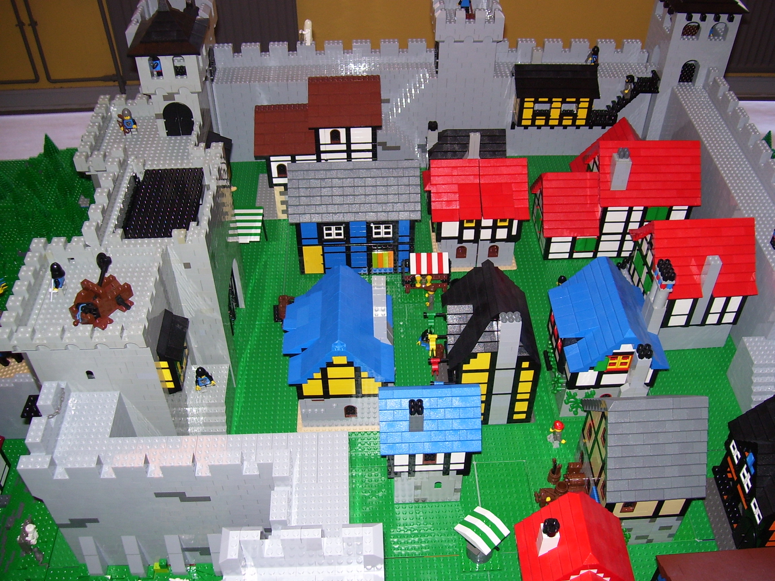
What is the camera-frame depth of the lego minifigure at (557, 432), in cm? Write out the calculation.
Opposite edges: (555, 420), (556, 448)
Actual span across the view ≈ 3.5 cm
Span in the image = √((556 - 555)² + (448 - 420)²) = 28 px
Focal length ≈ 810 px
Distance = focal length × actual span / span in the image = 810 × 3.5 / 28 = 101.2 cm
